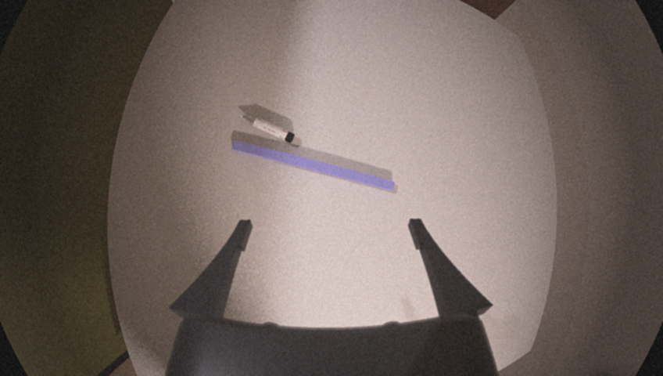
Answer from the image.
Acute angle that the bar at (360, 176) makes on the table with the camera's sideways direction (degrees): 13
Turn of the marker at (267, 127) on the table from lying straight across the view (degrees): 25
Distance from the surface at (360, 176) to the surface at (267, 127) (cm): 14
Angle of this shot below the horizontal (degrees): 80
